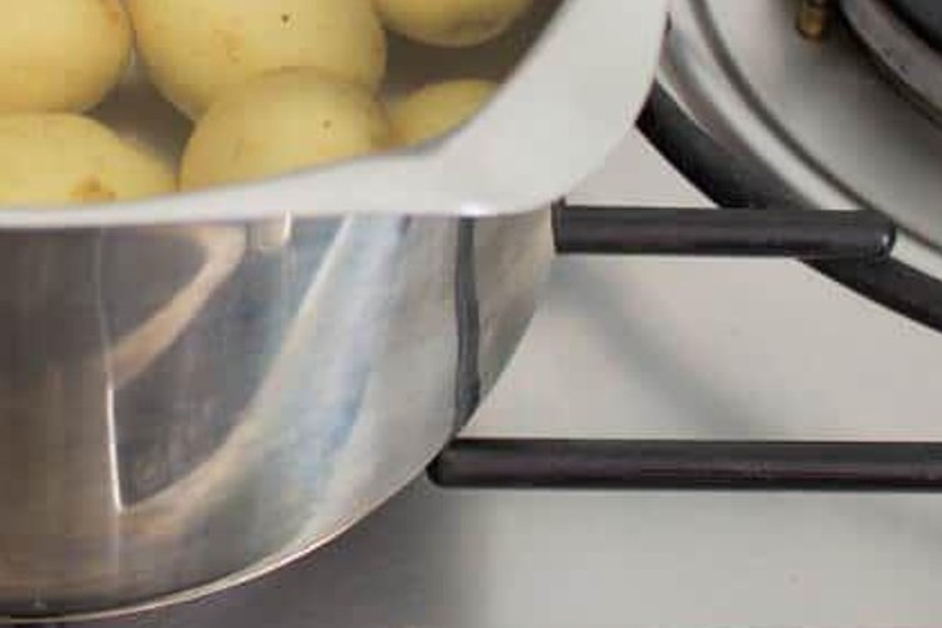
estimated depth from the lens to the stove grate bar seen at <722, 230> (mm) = 580
